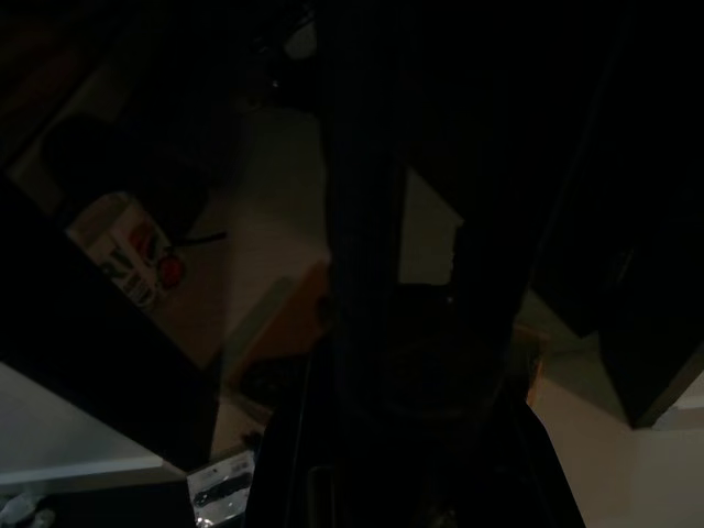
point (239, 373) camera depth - 81.0 cm
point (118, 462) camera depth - 74.8 cm
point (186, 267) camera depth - 112.2 cm
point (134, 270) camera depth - 96.2 cm
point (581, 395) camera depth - 78.1 cm
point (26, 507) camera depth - 79.5 cm
